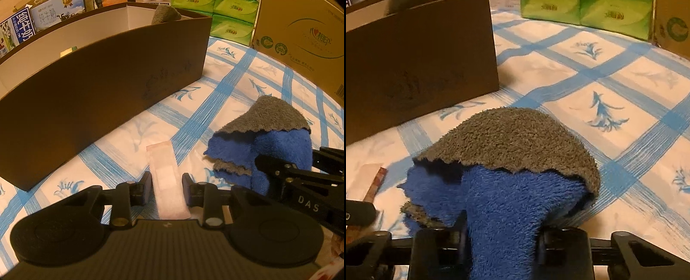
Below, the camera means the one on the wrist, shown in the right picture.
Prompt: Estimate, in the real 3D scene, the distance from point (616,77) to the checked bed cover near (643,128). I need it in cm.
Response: Straight line: 9.8 cm.

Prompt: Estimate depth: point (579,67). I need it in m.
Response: 0.332 m.

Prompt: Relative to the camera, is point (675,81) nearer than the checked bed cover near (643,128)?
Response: No

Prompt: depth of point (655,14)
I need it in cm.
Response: Roughly 36.9 cm from the viewpoint.

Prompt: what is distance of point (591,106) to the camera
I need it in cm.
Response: Roughly 26.9 cm from the viewpoint.

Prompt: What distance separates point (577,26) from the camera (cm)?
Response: The depth is 45.4 cm.

